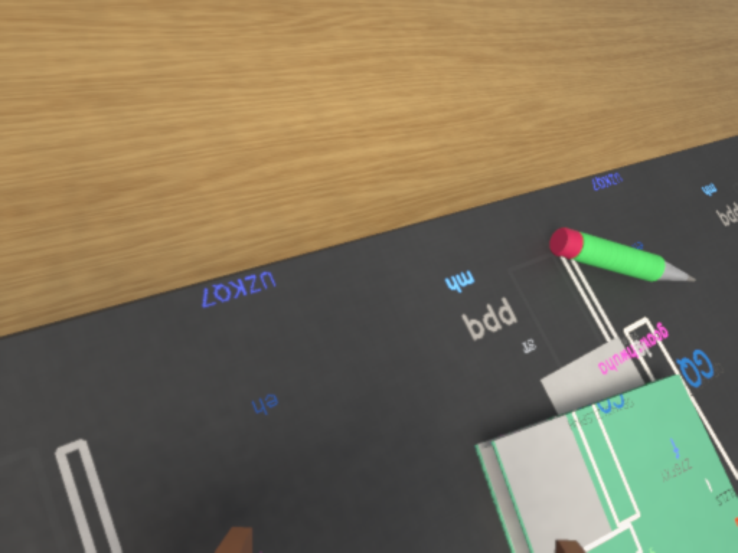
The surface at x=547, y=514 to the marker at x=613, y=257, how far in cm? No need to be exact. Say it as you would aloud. Fifteen centimetres
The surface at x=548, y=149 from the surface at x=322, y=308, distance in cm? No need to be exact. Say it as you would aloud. One hundred fifty-seven centimetres
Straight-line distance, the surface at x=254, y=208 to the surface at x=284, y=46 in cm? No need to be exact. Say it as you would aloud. Forty-nine centimetres
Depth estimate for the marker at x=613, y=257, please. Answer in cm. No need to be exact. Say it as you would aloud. Twenty-nine centimetres
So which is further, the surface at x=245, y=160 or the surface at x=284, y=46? The surface at x=284, y=46
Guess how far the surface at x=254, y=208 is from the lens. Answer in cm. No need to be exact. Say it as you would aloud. One hundred thirteen centimetres
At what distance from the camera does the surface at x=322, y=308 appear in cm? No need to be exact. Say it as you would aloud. Twenty-three centimetres
